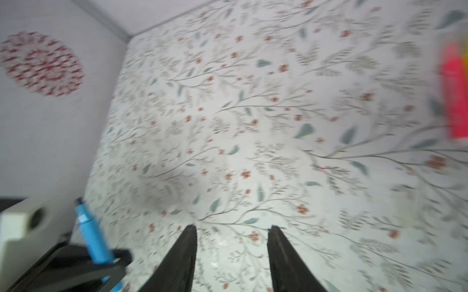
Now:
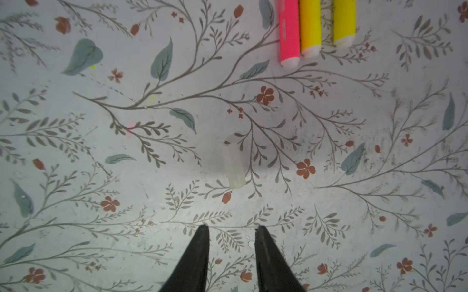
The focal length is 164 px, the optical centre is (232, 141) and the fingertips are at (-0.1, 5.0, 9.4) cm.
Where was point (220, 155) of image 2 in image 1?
[388, 198]
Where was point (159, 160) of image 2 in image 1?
[338, 191]
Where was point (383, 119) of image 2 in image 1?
out of view
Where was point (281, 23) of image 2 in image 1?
[453, 115]
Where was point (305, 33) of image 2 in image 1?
out of view
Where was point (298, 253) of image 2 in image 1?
out of view
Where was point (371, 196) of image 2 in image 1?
out of view
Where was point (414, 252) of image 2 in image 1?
out of view
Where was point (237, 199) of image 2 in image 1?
[405, 239]
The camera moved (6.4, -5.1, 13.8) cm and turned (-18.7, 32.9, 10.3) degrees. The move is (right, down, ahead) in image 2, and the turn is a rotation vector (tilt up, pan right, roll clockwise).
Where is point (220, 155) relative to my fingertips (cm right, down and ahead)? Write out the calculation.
Match in image 1: (388, 198)
Lens distortion: small
Corrected for the turn = (388, 198) rotated by (18.7, -32.9, -10.3) degrees = (262, 121)
Disparity in x = 262 - 220 = 42 px
Pixels from centre = 262 - 232 = 30 px
Depth = (focal length * move right - pixels from centre * move ahead) / disparity = (164 * 6.4 - 30 * 13.8) / 42 = (1049.6 - 414) / 42 = 635.6 / 42 = 15.1 cm
Right of the camera = (x - centre x) * depth / focal length = (220 - 232) * 15.1 / 164 = -1.1 cm
Down from the camera = (y - centre y) * depth / focal length = (155 - 141) * 15.1 / 164 = 1.3 cm
Offset = (right, down, depth) - fingertips = (-1.1, 1.3, 15.1) - (-0.1, 5.0, 9.4) = (-1.0, -3.7, 5.7) cm
Is that point where the fingertips would close? no
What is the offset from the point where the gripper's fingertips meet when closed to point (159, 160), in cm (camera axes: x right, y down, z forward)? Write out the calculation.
Match in image 1: (338, 191)
Lens distortion: small
Corrected for the turn = (338, 191) rotated by (18.7, -32.9, -10.3) degrees = (232, 123)
Disparity in x = 232 - 159 = 73 px
Pixels from centre = 232 - 232 = 0 px
Depth = (focal length * move right - pixels from centre * move ahead) / disparity = (164 * 6.4 - 0 * 13.8) / 73 = (1049.6 - 0) / 73 = 1049.6 / 73 = 14.4 cm
Right of the camera = (x - centre x) * depth / focal length = (159 - 232) * 14.4 / 164 = -6.4 cm
Down from the camera = (y - centre y) * depth / focal length = (160 - 141) * 14.4 / 164 = 1.7 cm
Offset = (right, down, depth) - fingertips = (-6.4, 1.7, 14.4) - (-0.1, 5.0, 9.4) = (-6.3, -3.3, 5.0) cm
Is that point where the fingertips would close? no
